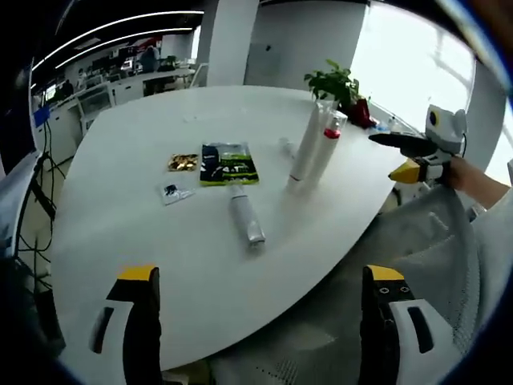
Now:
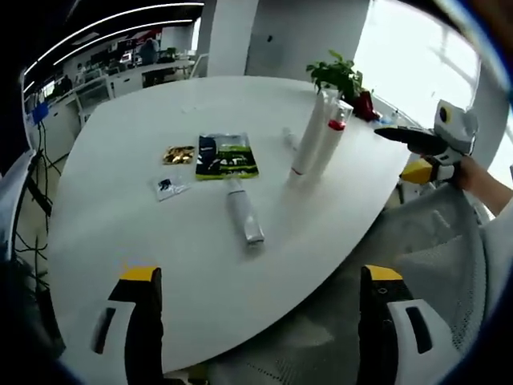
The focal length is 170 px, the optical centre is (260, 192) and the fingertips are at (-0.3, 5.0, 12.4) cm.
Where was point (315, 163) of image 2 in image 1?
[312, 170]
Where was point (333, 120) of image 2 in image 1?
[329, 129]
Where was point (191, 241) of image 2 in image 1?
[195, 243]
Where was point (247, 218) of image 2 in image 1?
[250, 222]
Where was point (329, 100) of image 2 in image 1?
[324, 110]
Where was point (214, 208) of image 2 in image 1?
[217, 212]
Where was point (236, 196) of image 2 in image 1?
[239, 200]
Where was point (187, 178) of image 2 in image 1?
[191, 184]
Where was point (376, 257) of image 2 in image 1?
[372, 259]
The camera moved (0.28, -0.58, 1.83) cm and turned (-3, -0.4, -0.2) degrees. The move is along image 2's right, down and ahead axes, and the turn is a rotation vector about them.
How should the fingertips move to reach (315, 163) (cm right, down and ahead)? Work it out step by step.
Match in image 1: (312, 170)
Lens distortion: small
With the camera's turn undone = (312, 170) rotated by (3, 0.4, 0.2) degrees = (314, 161)
Parallax in y = 161 - 163 = -2 px, too small to triangulate
Depth by eye ~ 32.2 cm
Right of the camera ~ 11.0 cm
Down from the camera ~ -5.8 cm
From the fingertips = (right, down, depth) - fingertips = (11.0, -5.8, 32.2) - (-0.3, 5.0, 12.4) = (11.3, -10.8, 19.8) cm
Would the fingertips close on that exact spot? no
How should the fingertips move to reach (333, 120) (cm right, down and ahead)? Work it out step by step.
Match in image 1: (329, 129)
Lens distortion: too large to triangulate
Depth by eye ~ 25.8 cm
Right of the camera ~ 12.9 cm
Down from the camera ~ -12.5 cm
From the fingertips = (right, down, depth) - fingertips = (12.9, -12.5, 25.8) - (-0.3, 5.0, 12.4) = (13.2, -17.5, 13.4) cm
Would the fingertips close on that exact spot? no
